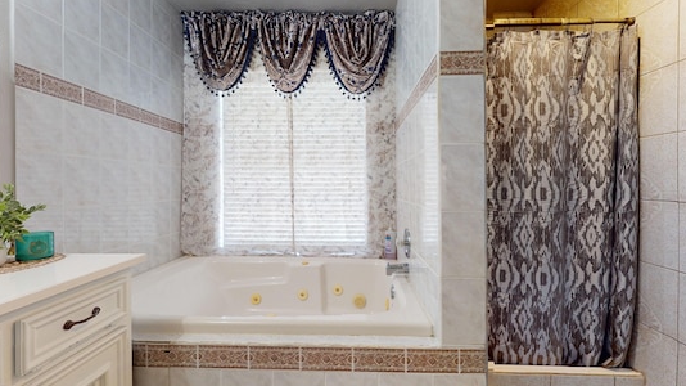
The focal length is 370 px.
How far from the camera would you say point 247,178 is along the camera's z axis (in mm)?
2633

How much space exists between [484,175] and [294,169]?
1546 millimetres

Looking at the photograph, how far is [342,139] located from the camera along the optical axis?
2606 millimetres

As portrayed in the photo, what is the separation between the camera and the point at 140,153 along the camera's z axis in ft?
7.01

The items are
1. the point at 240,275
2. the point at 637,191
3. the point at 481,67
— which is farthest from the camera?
the point at 240,275

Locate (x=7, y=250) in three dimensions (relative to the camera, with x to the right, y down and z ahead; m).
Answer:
(-1.05, 0.18, 1.17)

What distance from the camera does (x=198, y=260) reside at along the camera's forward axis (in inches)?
99.2

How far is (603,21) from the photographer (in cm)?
167

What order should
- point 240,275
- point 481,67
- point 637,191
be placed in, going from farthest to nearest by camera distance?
1. point 240,275
2. point 637,191
3. point 481,67

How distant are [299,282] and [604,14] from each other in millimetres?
2300

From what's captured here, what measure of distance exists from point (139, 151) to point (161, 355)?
1201 millimetres

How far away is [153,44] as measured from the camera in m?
2.26

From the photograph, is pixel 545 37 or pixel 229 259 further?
pixel 229 259

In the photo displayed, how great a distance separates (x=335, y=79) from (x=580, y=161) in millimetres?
1572

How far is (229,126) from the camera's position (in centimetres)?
263

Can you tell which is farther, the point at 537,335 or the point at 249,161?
the point at 249,161

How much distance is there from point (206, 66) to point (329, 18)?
912 mm

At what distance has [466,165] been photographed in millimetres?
1333

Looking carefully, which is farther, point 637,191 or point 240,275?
point 240,275

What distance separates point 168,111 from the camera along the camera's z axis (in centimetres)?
243

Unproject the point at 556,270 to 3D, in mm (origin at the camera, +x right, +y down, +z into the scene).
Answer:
(967, 350, 1687)

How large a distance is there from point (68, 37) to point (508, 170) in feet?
6.68

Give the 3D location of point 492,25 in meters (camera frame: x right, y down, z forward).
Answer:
(0.70, -0.78, 1.71)
